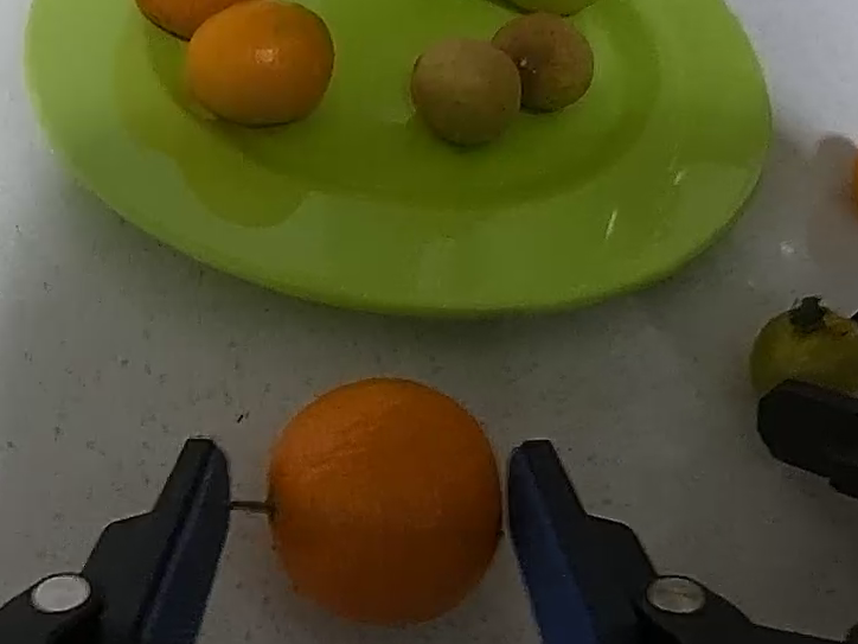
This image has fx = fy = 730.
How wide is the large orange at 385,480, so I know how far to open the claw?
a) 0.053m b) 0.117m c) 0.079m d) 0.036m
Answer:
d
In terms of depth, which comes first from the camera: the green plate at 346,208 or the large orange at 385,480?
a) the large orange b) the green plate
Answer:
a
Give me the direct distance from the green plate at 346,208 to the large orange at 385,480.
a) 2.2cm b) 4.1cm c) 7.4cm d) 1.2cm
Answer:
c
